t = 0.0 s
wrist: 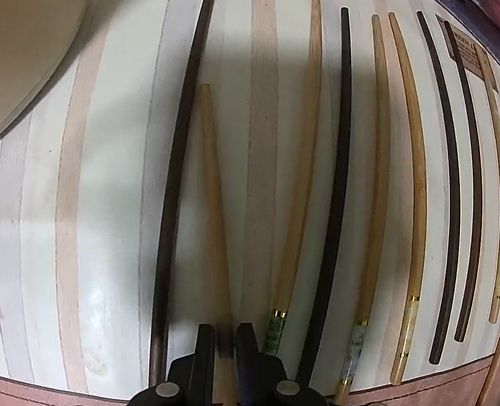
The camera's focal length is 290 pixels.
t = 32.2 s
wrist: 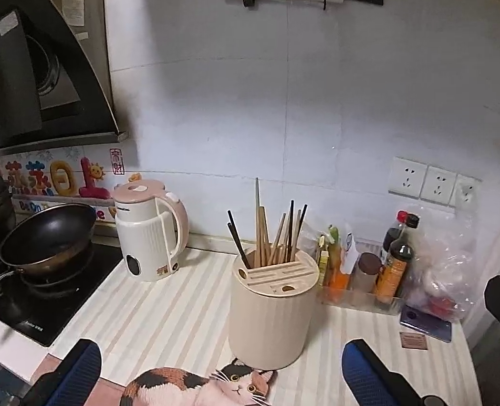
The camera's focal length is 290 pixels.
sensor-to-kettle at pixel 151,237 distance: 65.7 cm
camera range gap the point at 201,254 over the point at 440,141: 23.5 cm
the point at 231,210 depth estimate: 77.2 cm
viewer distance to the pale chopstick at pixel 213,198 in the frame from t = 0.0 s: 11.1 cm
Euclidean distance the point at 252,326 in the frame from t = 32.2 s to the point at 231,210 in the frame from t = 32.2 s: 38.3 cm
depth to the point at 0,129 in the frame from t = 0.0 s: 9.1 cm
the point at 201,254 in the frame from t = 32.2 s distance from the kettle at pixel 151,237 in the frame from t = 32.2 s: 18.8 cm
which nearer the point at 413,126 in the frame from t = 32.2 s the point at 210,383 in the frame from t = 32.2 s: the point at 210,383 in the frame from t = 32.2 s
